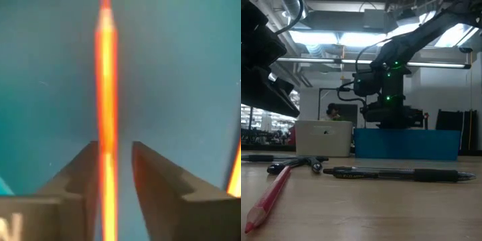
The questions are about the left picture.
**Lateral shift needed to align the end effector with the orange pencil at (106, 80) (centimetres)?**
left by 0.3 centimeters

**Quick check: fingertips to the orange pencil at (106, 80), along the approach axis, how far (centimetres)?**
1.3 centimeters

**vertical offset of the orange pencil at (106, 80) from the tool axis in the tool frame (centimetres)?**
up by 3.7 centimeters

